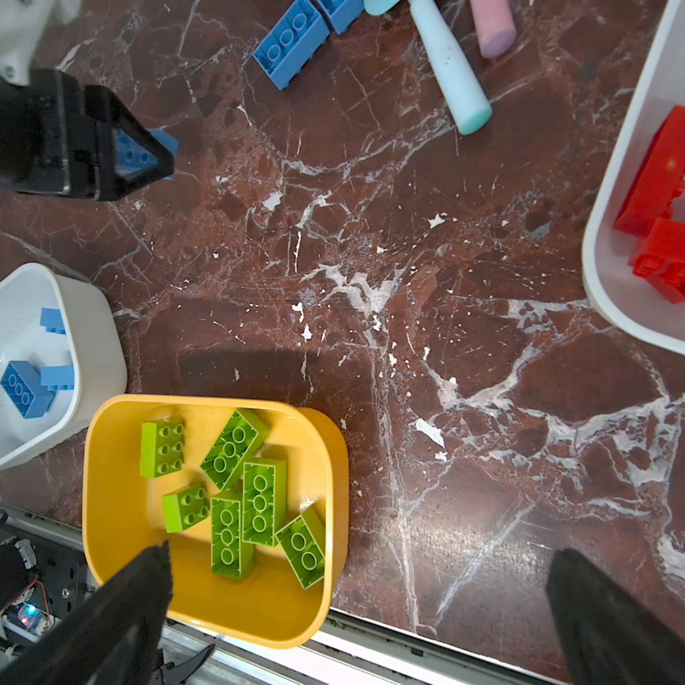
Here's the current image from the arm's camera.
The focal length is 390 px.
(1) If I slice the image with a vertical cut through the gripper, which piece, left or right, would not contain the pink handle located at (x=495, y=27)?
Solution: Left.
(2) If I crop the image to keep only what lies right of the gripper, will the pink handle located at (x=495, y=27) still be in the crop?
Solution: Yes.
